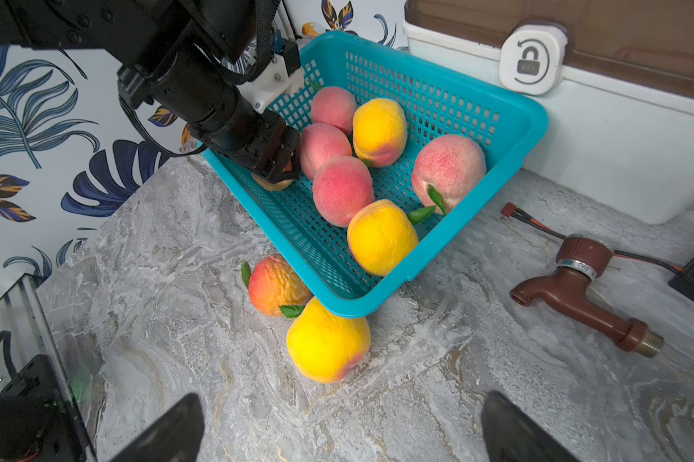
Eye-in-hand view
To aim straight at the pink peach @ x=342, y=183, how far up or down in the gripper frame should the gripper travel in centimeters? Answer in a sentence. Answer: On the wrist cam picture, the pink peach @ x=342, y=183 is away from where the fingers aim, vertically, by 0.5 cm up.
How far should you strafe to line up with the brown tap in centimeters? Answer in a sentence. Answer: The side-to-side move that centers the gripper on the brown tap is 21.5 cm right.
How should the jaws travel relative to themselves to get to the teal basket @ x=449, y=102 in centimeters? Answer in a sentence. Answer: To land the fingertips on the teal basket, translate the gripper 11.6 cm right, 8.2 cm up and 29.7 cm forward.
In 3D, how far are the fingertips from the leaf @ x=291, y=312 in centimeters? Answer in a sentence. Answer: The Euclidean distance from the gripper fingertips to the leaf @ x=291, y=312 is 20.6 cm.
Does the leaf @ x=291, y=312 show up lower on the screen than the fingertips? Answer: No.
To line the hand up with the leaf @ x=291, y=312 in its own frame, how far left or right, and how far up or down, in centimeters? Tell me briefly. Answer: The gripper should go 5.8 cm left and 9.8 cm down.
